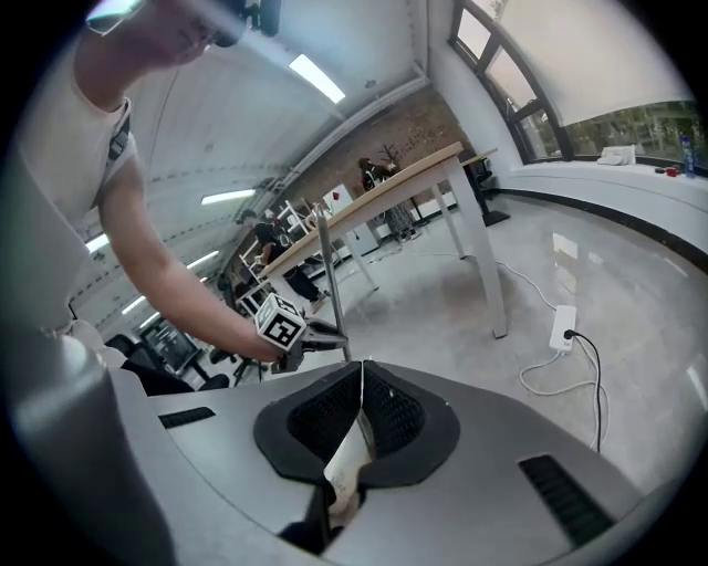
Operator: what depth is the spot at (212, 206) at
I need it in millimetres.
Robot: Roughly 2690 millimetres.
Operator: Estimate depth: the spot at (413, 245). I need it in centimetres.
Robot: The camera is 229.4 centimetres from the spot at (413, 245).
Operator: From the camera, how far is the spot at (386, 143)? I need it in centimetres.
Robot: Roughly 270.3 centimetres from the viewpoint.
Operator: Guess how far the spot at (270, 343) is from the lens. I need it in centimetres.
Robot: I'd estimate 27.3 centimetres.
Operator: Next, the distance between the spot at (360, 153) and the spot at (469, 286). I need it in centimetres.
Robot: Roughly 342.3 centimetres.
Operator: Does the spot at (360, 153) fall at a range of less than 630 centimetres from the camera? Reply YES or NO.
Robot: YES.
